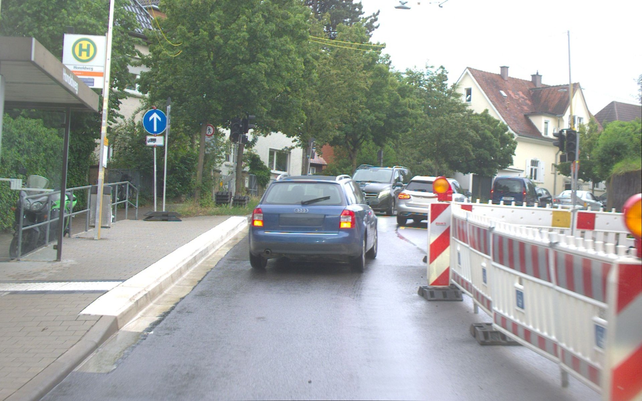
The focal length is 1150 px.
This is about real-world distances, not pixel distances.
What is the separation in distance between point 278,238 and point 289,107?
80.1 ft

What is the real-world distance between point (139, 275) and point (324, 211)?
320 centimetres

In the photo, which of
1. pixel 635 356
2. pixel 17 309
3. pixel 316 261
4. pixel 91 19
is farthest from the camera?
pixel 91 19

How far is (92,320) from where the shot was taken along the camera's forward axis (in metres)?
10.4

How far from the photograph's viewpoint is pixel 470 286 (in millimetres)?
13735

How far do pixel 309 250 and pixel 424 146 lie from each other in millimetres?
52251

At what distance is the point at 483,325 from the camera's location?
1173 centimetres

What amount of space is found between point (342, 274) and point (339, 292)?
0.55 metres

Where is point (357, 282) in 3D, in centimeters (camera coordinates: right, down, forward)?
(55, 120, 1603)

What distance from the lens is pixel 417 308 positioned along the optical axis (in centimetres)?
1286

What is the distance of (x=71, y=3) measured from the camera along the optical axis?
108 feet

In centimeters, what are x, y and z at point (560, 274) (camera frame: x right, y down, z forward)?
(174, 56, 827)

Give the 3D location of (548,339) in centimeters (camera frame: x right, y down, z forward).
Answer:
(175, 108, 871)

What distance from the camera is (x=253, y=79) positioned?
3126cm

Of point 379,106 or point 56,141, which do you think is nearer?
point 56,141

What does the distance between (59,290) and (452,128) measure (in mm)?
53971

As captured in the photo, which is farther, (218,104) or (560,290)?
(218,104)

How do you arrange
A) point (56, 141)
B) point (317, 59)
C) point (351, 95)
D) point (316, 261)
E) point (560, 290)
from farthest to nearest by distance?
point (351, 95) > point (317, 59) > point (56, 141) > point (316, 261) > point (560, 290)

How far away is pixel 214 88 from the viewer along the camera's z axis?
3217 centimetres

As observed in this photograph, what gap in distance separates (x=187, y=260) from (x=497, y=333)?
22.9 feet

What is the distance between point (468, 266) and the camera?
541 inches

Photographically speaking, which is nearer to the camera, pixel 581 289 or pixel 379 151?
pixel 581 289

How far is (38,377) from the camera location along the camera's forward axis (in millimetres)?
8166
